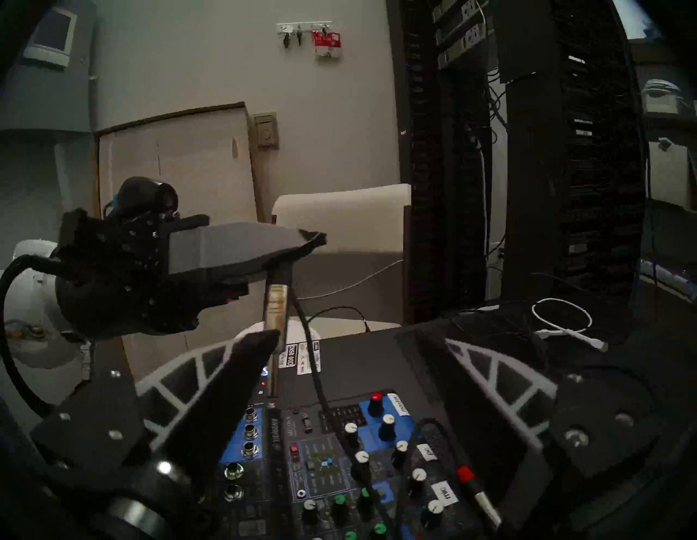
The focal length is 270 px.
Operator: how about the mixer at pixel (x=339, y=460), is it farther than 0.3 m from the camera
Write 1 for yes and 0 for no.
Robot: 0
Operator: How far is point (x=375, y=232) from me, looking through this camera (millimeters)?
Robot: Close to 815 mm.
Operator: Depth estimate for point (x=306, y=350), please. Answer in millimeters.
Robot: The camera is 376 mm from point (x=306, y=350).
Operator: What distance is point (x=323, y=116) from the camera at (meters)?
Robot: 1.020 m or so.
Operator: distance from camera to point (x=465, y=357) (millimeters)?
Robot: 90 mm.
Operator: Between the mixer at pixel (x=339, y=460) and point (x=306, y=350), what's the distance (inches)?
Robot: Just about 7.9 in.
